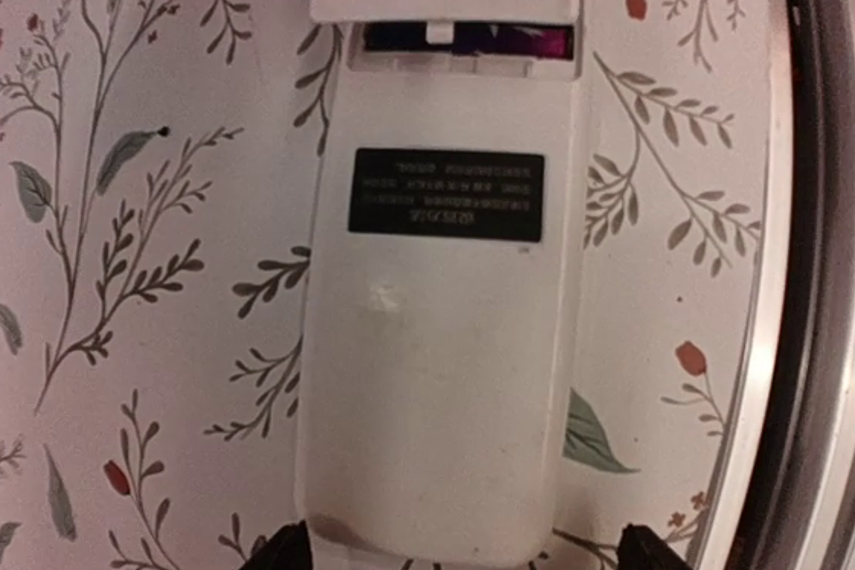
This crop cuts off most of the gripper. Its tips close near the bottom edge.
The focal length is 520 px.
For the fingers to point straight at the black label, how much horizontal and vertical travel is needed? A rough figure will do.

Left 0.00 m, up 0.06 m

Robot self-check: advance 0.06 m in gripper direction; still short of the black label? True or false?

False

